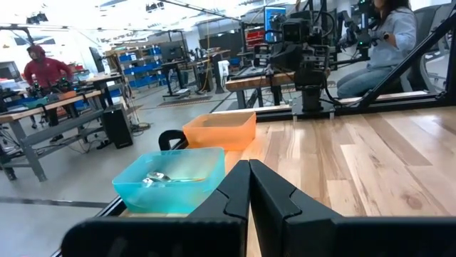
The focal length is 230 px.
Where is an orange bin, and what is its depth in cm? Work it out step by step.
Position in the image: (225, 130)
Edges: (184, 131), (255, 131)
Size in pixels = 255 − 184 = 71 px
Real size ≈ 19.1 cm
Depth = focal length × real size ÷ size in pixels = 230 × 19.1 ÷ 71 = 61.9 cm
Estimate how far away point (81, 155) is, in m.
3.450
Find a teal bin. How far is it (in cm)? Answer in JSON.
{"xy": [192, 166], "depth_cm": 48.5}
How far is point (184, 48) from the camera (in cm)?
532.6
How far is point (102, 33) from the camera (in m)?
4.939
